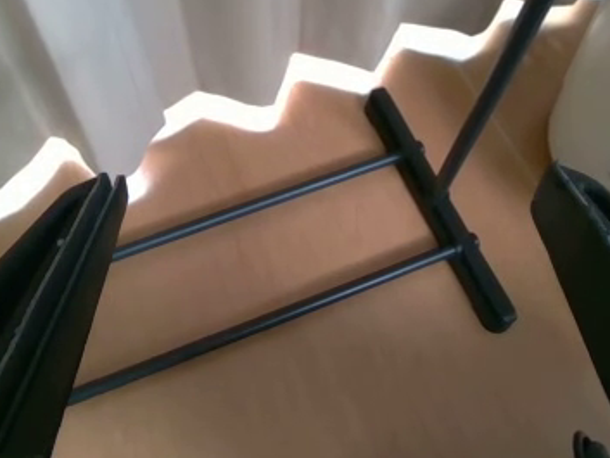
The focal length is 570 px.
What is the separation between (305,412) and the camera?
2.350 feet

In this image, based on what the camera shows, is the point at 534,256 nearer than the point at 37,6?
No

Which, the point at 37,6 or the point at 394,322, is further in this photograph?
the point at 394,322

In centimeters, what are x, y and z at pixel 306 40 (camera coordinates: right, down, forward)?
(0.1, -29.4, 87.9)

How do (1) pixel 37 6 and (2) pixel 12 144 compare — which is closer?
(1) pixel 37 6

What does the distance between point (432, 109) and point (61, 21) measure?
0.590 m

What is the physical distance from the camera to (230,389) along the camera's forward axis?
724 millimetres

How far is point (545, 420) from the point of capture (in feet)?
2.376

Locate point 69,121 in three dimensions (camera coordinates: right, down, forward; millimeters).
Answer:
(-285, -130, 675)

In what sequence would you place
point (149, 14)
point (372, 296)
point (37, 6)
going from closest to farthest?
1. point (37, 6)
2. point (149, 14)
3. point (372, 296)

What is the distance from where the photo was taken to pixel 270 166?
0.868 metres

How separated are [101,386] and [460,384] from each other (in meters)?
0.452

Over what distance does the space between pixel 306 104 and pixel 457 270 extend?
354 mm

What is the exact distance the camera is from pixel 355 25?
82.5cm

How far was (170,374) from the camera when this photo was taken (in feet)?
2.391

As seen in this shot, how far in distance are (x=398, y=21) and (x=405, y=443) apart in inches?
25.69

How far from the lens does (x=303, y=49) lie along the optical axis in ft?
2.959

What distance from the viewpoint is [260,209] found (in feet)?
2.727

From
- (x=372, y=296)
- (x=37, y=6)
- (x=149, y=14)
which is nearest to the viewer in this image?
(x=37, y=6)

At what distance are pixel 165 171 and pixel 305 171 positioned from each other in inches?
8.34

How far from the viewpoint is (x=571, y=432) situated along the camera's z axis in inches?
28.33

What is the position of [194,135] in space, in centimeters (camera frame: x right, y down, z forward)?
(-17.5, -14.8, 88.6)

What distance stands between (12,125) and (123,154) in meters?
0.147
